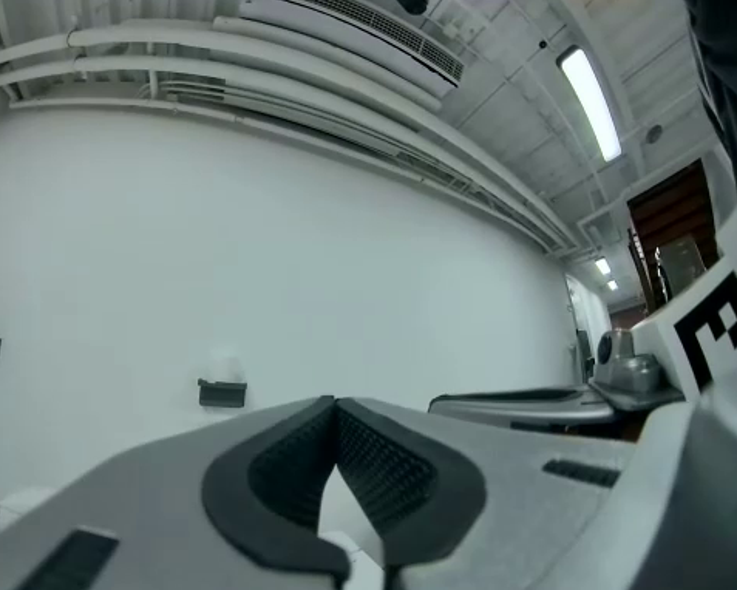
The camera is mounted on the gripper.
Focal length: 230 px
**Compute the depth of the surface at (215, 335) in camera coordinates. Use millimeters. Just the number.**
777

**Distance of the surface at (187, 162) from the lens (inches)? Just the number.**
34.3

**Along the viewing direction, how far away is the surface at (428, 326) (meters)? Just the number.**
1.342

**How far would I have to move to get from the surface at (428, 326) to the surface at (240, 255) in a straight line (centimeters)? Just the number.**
106.4

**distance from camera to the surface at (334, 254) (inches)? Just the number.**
45.6

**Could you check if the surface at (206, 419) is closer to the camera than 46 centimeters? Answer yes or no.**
No.

